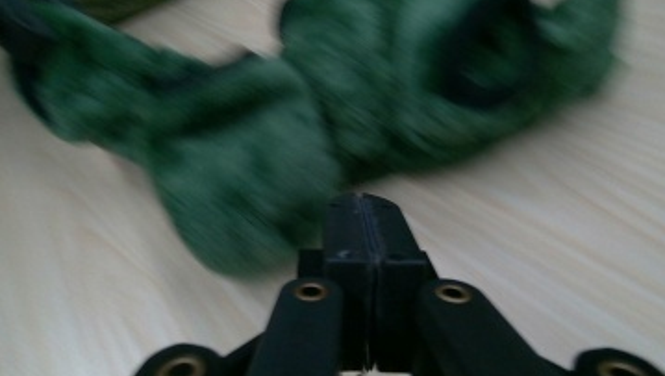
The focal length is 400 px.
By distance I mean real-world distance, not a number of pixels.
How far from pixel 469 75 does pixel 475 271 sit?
0.080 m

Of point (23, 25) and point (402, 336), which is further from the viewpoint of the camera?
point (23, 25)

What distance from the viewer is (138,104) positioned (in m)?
0.173

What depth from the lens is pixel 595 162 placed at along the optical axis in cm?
19.7

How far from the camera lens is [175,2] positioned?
0.349m

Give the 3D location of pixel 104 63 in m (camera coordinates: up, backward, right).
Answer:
(0.054, -0.173, -0.100)

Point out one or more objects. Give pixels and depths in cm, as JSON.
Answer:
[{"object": "garment", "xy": [297, 113], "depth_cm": 16.5}]

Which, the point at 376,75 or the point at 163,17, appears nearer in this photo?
the point at 376,75

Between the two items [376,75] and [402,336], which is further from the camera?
[376,75]

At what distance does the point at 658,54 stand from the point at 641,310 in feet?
0.562

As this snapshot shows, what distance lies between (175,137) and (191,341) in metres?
0.082

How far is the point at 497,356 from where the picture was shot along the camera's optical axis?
5.4 cm

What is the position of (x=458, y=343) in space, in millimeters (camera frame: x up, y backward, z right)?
(-22, -57, 18)

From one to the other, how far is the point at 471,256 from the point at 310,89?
9.8 centimetres

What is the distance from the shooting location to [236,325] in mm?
160

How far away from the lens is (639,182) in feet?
0.614

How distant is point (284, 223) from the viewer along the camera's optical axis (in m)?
0.159

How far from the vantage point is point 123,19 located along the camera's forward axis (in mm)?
327
